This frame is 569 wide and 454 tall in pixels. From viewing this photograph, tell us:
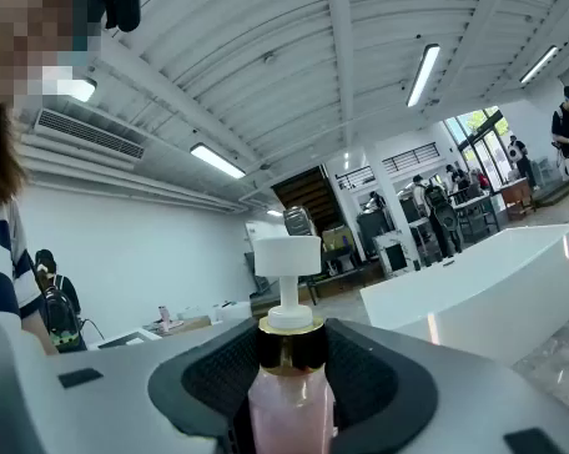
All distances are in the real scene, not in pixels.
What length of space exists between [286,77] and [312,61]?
1.108 ft

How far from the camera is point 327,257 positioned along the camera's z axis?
313.9 cm

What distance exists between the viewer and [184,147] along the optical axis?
233.8 centimetres

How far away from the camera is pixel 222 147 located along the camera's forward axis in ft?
8.73

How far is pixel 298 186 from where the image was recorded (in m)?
4.52

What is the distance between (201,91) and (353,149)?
2.88m

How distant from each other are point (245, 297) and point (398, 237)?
11.056ft

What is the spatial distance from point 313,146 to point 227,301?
349.6 cm

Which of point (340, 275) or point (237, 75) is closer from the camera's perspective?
point (237, 75)

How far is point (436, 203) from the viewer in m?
2.34

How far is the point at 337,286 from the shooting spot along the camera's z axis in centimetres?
347.3

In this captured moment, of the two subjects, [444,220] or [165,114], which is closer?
[165,114]

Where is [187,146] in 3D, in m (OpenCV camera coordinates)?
(-1.338, -1.106, 2.349)

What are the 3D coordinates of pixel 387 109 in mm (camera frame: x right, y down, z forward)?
(1703, -1985, 2606)

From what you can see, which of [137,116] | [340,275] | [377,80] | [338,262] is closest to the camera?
[137,116]

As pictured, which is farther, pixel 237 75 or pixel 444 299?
pixel 237 75

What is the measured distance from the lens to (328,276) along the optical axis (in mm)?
3498

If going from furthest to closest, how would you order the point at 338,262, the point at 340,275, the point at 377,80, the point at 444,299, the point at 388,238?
the point at 338,262 > the point at 340,275 > the point at 388,238 > the point at 377,80 > the point at 444,299

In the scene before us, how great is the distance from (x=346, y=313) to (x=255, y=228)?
3.87m

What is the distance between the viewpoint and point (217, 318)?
9.904 ft

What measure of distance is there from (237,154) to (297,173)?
1.49 metres

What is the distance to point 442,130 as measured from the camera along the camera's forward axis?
6211 mm

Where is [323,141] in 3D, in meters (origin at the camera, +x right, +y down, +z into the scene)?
(0.751, -1.659, 3.424)
